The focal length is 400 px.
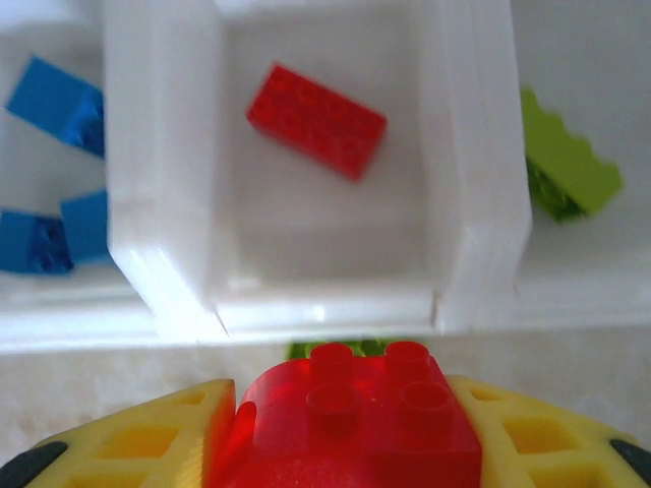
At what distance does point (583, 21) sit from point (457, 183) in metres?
0.15

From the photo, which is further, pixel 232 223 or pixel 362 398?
pixel 232 223

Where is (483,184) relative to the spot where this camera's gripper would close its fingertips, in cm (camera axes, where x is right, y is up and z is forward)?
(5.0, 5.6, 3.3)

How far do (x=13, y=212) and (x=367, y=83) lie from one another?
19.2 cm

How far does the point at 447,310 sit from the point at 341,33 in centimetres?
15.7

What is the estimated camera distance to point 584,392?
0.628ft

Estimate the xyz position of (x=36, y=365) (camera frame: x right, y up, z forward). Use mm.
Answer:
(-165, -67, 226)

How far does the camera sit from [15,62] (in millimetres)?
234

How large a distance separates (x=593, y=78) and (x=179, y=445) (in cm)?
24.0

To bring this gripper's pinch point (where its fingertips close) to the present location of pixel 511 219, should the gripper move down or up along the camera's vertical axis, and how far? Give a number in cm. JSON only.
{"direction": "up", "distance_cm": 4.5}

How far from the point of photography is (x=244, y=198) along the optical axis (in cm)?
21.5

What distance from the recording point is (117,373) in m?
0.22

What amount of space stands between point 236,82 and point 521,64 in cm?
15.1

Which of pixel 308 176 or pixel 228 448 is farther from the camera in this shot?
pixel 308 176

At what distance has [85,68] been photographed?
23.2 centimetres

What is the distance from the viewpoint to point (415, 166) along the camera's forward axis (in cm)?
20.5

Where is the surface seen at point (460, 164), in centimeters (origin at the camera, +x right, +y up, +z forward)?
(4.4, 2.7, 12.9)

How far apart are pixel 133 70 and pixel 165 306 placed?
9.0 cm

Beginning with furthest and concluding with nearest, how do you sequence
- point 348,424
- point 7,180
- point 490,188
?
point 7,180 > point 490,188 > point 348,424

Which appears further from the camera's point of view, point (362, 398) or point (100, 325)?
point (100, 325)

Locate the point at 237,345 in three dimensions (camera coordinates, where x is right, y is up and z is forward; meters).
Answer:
(-0.047, -0.052, 0.213)

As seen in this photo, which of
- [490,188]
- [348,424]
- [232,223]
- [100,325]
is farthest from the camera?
[232,223]

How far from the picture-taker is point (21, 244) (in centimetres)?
19.5

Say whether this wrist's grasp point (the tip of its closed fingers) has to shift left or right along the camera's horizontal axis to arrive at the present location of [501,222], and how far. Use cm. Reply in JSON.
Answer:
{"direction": "right", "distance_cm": 5.5}

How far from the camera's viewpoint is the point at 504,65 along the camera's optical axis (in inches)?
5.04

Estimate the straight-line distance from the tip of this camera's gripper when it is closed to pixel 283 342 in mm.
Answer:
120

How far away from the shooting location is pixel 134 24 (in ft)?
0.47
